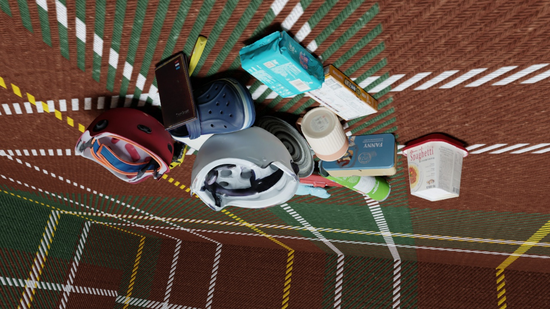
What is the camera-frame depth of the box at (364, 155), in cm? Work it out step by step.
Edge pixels: (322, 161), (396, 160)
Real span across the line of sight ≈ 17.6 cm
Apparent span = √((396 − 322)² + (161 − 160)²) = 74 px
Focal length ≈ 390 px
Distance from the camera = focal length × real span ÷ apparent span = 390 × 17.6 ÷ 74 = 92.8 cm
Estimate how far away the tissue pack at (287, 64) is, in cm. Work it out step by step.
Edge pixels: (256, 41), (312, 90)
Real span across the line of sight ≈ 12.5 cm
Apparent span = √((312 − 256)² + (90 − 41)²) = 74 px
Distance from the camera = focal length × real span ÷ apparent span = 390 × 12.5 ÷ 74 = 65.9 cm
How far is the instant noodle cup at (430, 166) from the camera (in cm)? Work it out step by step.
Edge pixels: (434, 133), (434, 201)
Real span across the line of sight ≈ 15.4 cm
Apparent span = 201 − 133 = 68 px
Distance from the camera = focal length × real span ÷ apparent span = 390 × 15.4 ÷ 68 = 88.3 cm
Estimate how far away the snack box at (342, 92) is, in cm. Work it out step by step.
Edge pixels: (324, 73), (377, 111)
Real span across the line of sight ≈ 12.4 cm
Apparent span = √((377 − 324)² + (111 − 73)²) = 65 px
Distance from the camera = focal length × real span ÷ apparent span = 390 × 12.4 ÷ 65 = 74.4 cm
